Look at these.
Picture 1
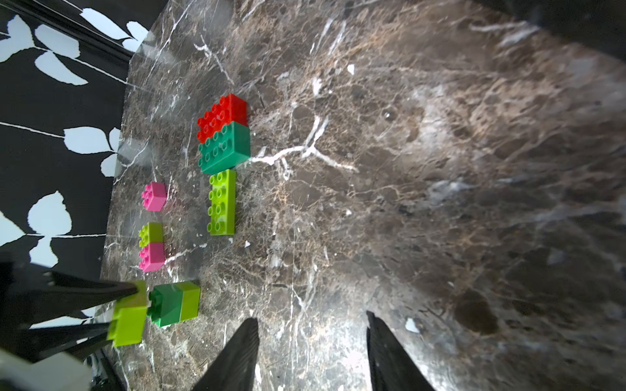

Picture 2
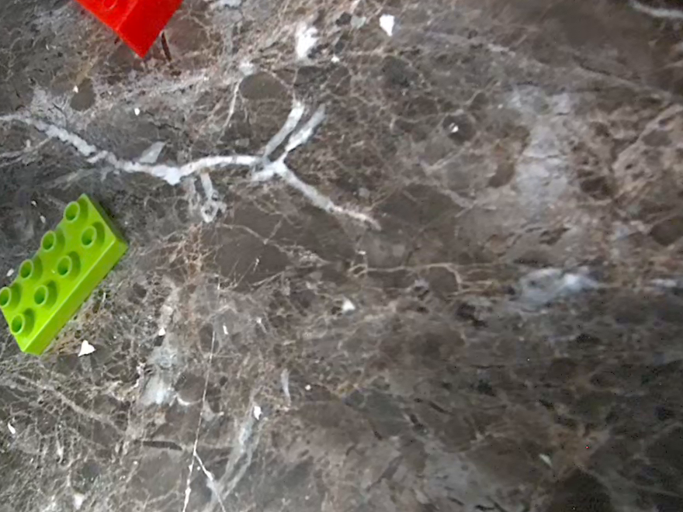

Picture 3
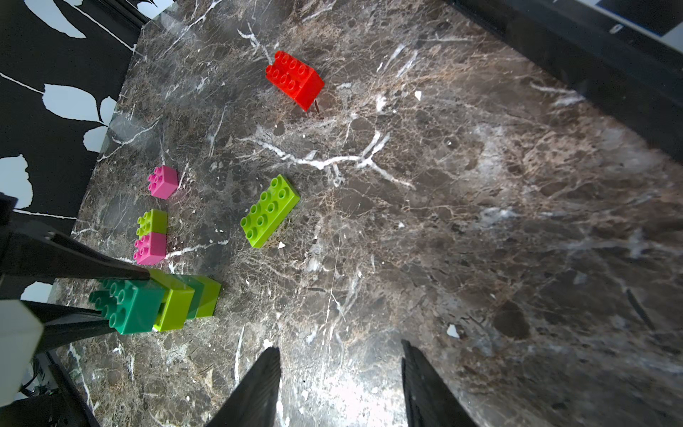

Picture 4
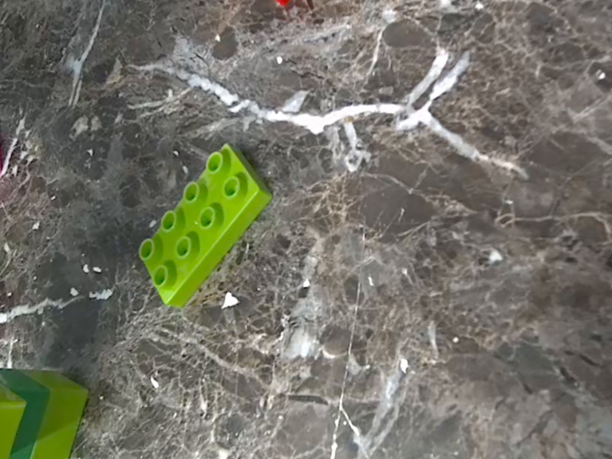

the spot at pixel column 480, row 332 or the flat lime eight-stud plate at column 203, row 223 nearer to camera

Comparing the spot at pixel column 480, row 332 and the flat lime eight-stud plate at column 203, row 223, the smaller distance from the camera belongs to the spot at pixel column 480, row 332.

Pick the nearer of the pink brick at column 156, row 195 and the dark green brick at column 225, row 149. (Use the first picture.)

From the camera's viewpoint, the closer of the pink brick at column 156, row 195 and the dark green brick at column 225, row 149 is the dark green brick.

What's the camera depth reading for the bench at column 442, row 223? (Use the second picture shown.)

From where the picture was taken, the bench at column 442, row 223 is about 17.6 cm away.

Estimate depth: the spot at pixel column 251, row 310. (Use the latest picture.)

The spot at pixel column 251, row 310 is at a depth of 22.1 cm.

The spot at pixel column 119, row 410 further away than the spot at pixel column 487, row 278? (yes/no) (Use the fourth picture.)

yes

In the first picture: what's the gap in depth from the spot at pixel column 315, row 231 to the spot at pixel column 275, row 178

The difference in camera distance, the spot at pixel column 275, row 178 minus the spot at pixel column 315, row 231, is 3.4 cm.

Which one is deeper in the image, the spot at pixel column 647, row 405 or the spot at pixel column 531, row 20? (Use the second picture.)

Of the two, the spot at pixel column 531, row 20 and the spot at pixel column 647, row 405, the farther is the spot at pixel column 531, row 20.

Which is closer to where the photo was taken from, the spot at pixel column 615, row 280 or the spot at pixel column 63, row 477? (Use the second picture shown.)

Measured from the camera, the closer of the spot at pixel column 615, row 280 and the spot at pixel column 63, row 477 is the spot at pixel column 615, row 280.

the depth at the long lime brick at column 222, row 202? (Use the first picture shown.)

Relative to the camera, the long lime brick at column 222, row 202 sits at a depth of 22.8 cm.

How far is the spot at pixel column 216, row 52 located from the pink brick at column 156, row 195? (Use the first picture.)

The vector from the spot at pixel column 216, row 52 to the pink brick at column 156, row 195 has a length of 21.8 cm.

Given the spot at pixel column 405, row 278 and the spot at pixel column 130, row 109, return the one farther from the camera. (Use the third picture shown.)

When the spot at pixel column 405, row 278 and the spot at pixel column 130, row 109 are compared by camera distance, the farther is the spot at pixel column 130, row 109.

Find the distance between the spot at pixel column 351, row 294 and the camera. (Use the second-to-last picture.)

The distance from the camera to the spot at pixel column 351, row 294 is 17.8 cm.

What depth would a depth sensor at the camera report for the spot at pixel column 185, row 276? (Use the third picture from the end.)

The distance from the camera to the spot at pixel column 185, row 276 is 19.7 cm.

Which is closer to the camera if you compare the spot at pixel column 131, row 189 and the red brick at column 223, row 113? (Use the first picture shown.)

Weighing the spot at pixel column 131, row 189 against the red brick at column 223, row 113 for camera distance, the nearer is the red brick at column 223, row 113.

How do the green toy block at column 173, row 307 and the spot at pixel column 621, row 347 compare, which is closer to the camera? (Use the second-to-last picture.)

The nearer to the camera, of the green toy block at column 173, row 307 and the spot at pixel column 621, row 347, is the spot at pixel column 621, row 347.

